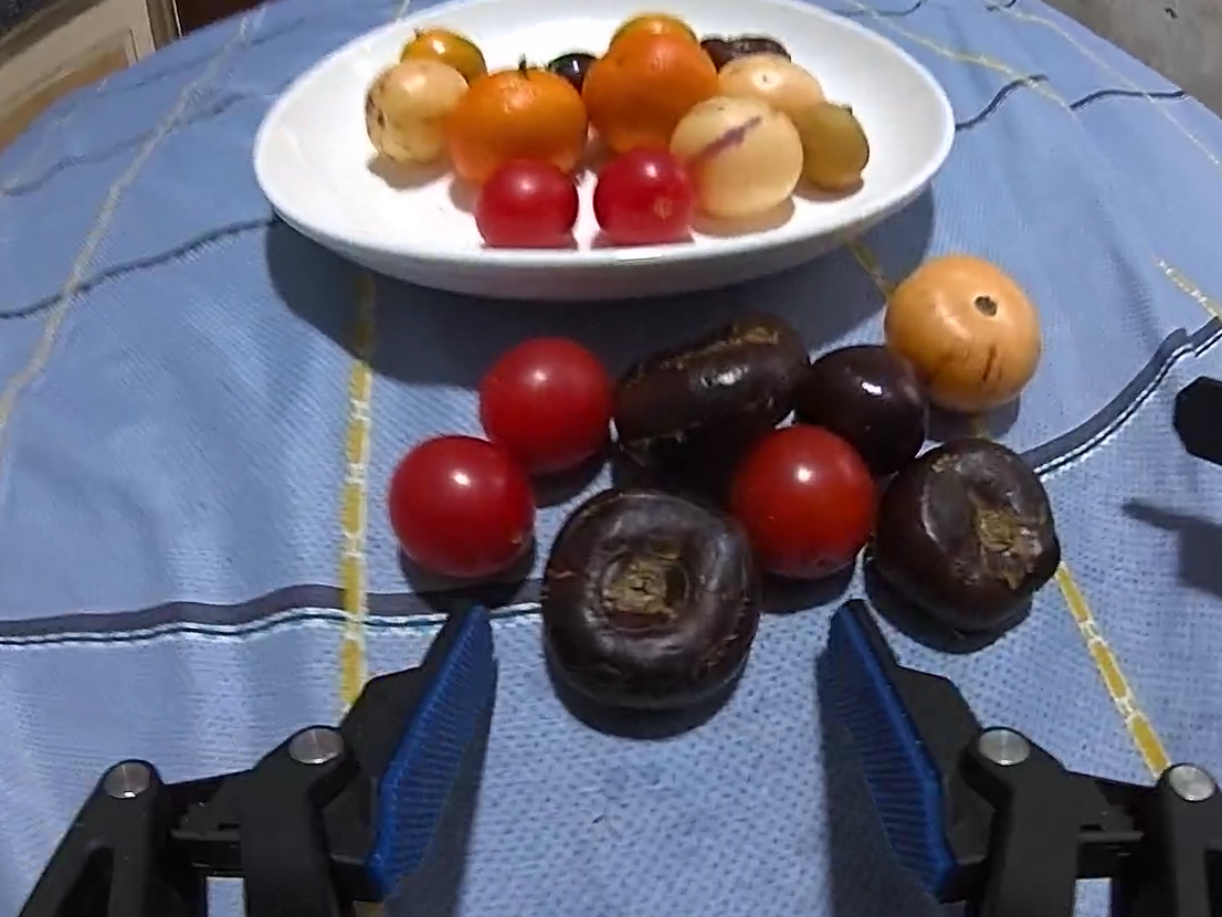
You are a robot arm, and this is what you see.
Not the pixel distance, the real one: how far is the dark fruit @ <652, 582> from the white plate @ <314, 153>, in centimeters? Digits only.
20.4
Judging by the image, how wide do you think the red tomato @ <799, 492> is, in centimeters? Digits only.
2.6
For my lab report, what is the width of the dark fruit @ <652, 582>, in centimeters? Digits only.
3.8
